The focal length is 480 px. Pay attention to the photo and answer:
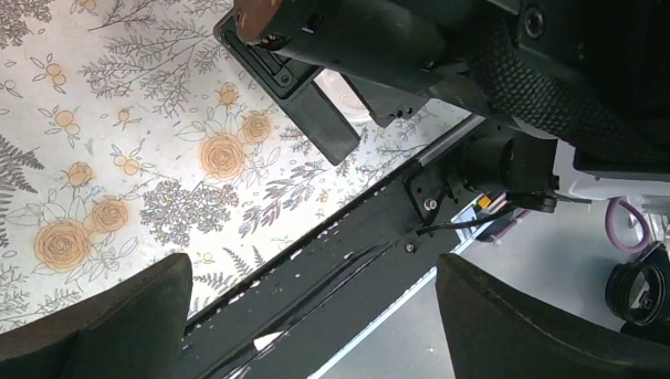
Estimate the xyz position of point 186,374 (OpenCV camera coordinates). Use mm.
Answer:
(-135, 167, 422)

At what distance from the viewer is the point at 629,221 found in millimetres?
744

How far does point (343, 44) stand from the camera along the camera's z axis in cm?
12.0

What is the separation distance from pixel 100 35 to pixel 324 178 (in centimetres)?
23.3

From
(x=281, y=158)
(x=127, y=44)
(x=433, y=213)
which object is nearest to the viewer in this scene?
(x=127, y=44)

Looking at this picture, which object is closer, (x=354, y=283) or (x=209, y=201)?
(x=209, y=201)

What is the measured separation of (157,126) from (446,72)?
0.319 m

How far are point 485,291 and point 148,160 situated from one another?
347mm

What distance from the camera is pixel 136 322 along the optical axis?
0.101 meters

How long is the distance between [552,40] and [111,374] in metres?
0.118

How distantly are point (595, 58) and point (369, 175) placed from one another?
0.389m

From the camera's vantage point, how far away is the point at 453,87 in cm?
16.0

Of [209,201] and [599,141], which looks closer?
[599,141]

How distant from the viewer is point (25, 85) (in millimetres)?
347

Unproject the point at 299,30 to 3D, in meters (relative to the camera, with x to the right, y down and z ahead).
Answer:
(-0.009, -0.038, 0.114)

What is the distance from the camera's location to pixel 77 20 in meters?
0.361

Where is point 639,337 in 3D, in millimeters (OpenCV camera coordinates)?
(468, 228, 732)

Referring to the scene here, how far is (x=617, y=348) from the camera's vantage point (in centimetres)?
7.4

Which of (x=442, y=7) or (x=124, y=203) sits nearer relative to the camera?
(x=442, y=7)

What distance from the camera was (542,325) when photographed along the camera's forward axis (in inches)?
3.45

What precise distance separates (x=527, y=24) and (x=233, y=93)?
34.8 centimetres

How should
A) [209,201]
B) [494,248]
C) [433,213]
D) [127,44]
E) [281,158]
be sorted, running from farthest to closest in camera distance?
[494,248]
[433,213]
[281,158]
[209,201]
[127,44]

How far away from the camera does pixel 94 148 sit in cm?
37.3
